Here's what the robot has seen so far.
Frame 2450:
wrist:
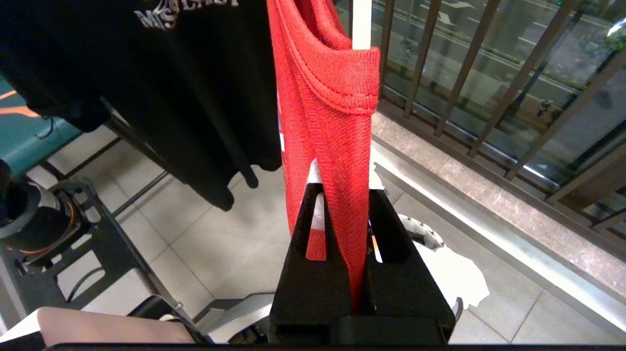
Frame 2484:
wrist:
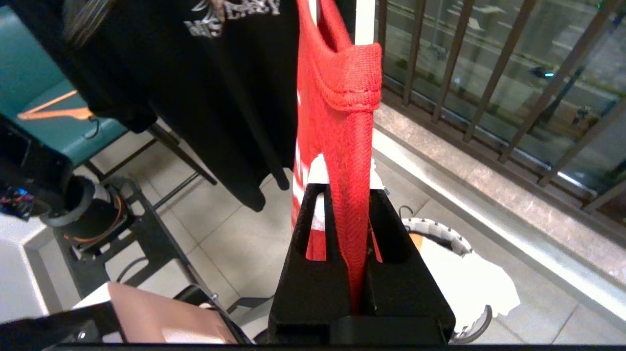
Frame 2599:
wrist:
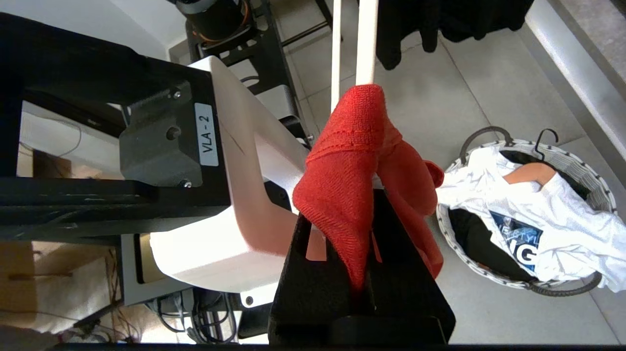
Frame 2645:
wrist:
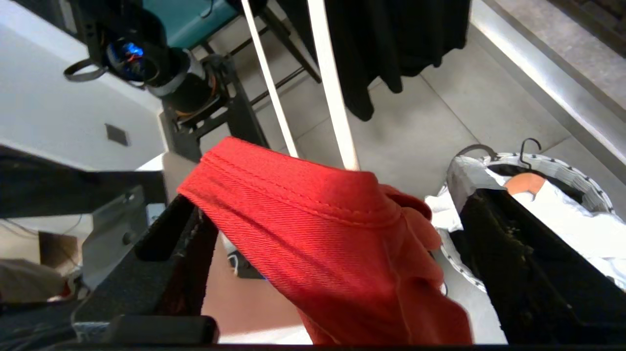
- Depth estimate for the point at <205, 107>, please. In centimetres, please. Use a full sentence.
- Seen from the camera, the point at <205, 107> lies at a depth of 53.0 cm.
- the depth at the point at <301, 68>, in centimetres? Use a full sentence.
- Seen from the camera, the point at <301, 68> lies at a depth of 150.9 cm.
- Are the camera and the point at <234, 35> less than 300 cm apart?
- Yes.
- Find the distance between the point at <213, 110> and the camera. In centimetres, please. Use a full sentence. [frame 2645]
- The estimated depth of the point at <213, 110> from the camera is 54.0 cm.
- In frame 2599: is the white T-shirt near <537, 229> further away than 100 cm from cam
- No.
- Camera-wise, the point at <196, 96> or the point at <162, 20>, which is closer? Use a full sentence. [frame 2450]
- Out of the point at <196, 96> and the point at <162, 20>, closest to the camera is the point at <162, 20>.
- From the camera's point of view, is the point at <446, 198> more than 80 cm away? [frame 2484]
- Yes.
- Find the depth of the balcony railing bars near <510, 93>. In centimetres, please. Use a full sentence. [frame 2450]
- From the lens, the balcony railing bars near <510, 93> is about 83.6 cm away.
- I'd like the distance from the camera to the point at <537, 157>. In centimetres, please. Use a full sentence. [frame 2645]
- Measured from the camera, the point at <537, 157> is 77.2 cm away.
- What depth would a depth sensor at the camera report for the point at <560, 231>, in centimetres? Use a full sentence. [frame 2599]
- Along the camera's viewing axis, the point at <560, 231> is 67.6 cm out.
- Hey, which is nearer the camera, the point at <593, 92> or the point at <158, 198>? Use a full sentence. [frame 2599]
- When the point at <593, 92> and the point at <158, 198> are compared by distance to the camera, the closer is the point at <158, 198>.
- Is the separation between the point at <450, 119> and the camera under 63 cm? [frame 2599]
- No.
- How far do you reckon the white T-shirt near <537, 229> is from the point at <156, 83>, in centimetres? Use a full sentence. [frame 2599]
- The estimated distance from the point at <156, 83> to the white T-shirt near <537, 229> is 80.5 cm.
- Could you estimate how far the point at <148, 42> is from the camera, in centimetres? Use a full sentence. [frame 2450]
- The range from the camera to the point at <148, 42> is 48.8 cm.
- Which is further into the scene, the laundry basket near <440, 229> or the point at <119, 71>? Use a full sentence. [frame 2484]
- Of the two, the laundry basket near <440, 229> and the point at <119, 71>, the farther is the laundry basket near <440, 229>.
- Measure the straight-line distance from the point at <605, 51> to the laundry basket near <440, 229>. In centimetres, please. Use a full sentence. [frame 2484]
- The straight-line distance between the point at <605, 51> and the laundry basket near <440, 229> is 56.1 cm.
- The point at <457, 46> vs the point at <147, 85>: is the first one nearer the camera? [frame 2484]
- No.
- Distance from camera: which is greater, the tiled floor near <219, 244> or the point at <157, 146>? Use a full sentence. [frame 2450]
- As for the tiled floor near <219, 244> and the point at <157, 146>, the farther away is the tiled floor near <219, 244>.
